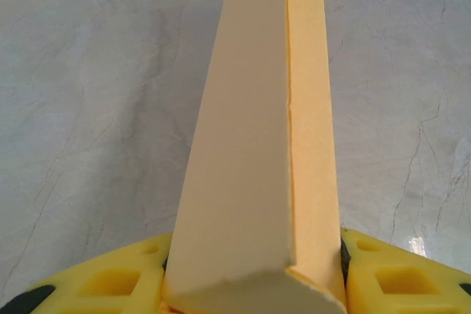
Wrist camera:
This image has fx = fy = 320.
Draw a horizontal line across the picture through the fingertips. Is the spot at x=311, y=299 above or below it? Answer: below
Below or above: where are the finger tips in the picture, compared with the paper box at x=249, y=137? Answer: below
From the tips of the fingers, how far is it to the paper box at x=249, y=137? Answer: about 0.036 m
